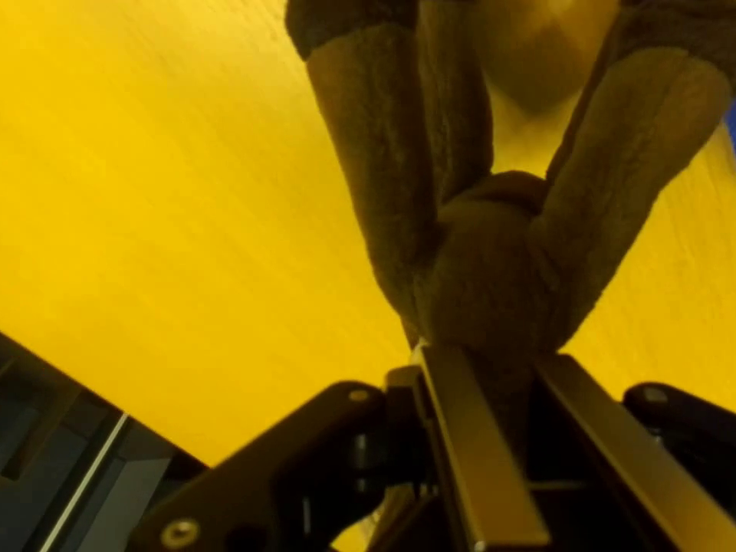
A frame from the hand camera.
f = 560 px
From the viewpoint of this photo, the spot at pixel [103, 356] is 524 mm away.
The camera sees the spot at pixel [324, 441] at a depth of 103 mm.
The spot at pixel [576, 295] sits 132 mm from the camera.
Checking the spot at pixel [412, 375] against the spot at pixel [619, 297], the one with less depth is the spot at pixel [412, 375].
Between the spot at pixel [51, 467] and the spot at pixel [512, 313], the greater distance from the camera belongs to the spot at pixel [51, 467].
